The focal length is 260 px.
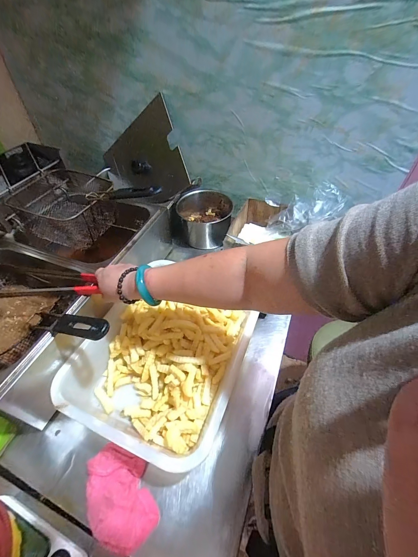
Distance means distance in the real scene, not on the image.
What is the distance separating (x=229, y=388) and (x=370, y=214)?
14.72 inches

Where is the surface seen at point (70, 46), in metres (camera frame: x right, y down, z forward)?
(-0.387, -0.647, 0.685)

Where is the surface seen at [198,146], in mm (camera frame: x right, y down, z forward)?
(-34, -396, 760)

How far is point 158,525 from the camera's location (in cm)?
39.1

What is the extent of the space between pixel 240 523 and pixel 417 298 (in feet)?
1.42

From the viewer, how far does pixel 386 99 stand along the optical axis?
0.54 meters

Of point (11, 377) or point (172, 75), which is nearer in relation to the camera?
point (11, 377)

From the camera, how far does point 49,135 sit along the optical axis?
921 mm

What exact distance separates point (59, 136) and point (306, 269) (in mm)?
1057

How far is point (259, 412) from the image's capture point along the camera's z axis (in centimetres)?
50.5

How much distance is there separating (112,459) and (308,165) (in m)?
0.78

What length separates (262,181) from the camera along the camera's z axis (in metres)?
0.76

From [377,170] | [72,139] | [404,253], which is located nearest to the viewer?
[404,253]

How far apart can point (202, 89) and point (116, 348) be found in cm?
67.1

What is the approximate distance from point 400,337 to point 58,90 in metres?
1.09

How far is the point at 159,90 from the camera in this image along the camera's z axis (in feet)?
2.29

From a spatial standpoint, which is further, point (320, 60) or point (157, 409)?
point (320, 60)

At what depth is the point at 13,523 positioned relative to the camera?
36.6 cm

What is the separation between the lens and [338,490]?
0.643 feet

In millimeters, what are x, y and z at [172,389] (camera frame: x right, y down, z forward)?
(-67, 200, 473)

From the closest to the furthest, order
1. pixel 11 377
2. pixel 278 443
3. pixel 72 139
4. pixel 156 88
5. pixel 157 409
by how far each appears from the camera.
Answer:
pixel 278 443 → pixel 11 377 → pixel 157 409 → pixel 156 88 → pixel 72 139

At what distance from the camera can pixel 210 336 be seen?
511 mm
